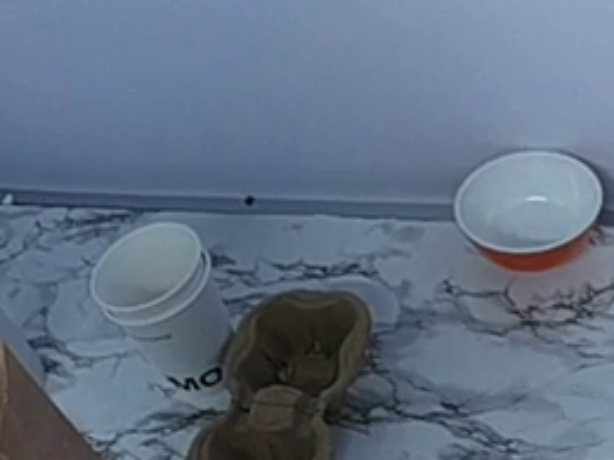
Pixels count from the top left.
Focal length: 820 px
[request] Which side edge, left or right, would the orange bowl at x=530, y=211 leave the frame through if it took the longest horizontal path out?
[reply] left
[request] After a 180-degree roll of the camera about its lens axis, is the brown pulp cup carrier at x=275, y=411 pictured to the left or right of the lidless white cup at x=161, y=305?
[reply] left
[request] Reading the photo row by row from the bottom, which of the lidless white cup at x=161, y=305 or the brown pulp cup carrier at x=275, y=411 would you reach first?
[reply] the brown pulp cup carrier
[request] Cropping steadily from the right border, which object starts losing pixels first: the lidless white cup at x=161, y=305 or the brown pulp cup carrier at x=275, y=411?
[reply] the brown pulp cup carrier
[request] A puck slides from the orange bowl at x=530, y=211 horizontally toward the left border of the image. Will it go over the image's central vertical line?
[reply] yes
